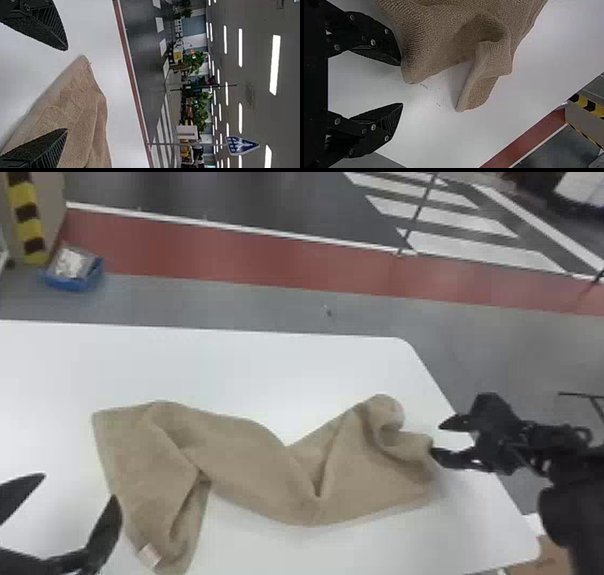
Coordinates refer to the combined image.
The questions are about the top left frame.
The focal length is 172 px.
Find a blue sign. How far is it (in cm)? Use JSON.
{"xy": [241, 146], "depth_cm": 292.5}
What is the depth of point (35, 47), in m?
0.264
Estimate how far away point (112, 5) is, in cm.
55.2
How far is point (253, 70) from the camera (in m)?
4.756
